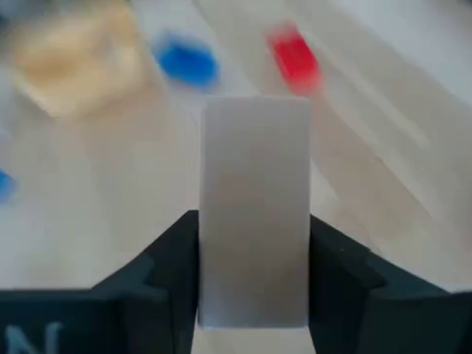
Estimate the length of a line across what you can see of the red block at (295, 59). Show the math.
True size ≈ 3.5 cm
Edge pixels: (279, 66), (312, 52)
Size in pixels = √((312 - 279)² + (66 - 52)²) = 36 px
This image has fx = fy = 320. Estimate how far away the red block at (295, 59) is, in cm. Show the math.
Distance from the camera = focal length × true size / size in pixels = 320 × 3.5 / 36 = 31.1 cm
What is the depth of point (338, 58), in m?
0.337
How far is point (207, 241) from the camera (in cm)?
8.3
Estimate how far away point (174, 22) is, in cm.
43.8
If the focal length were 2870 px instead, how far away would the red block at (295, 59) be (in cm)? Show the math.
Distance from the camera = focal length × true size / size in pixels = 2870 × 3.5 / 36 = 279.0 cm
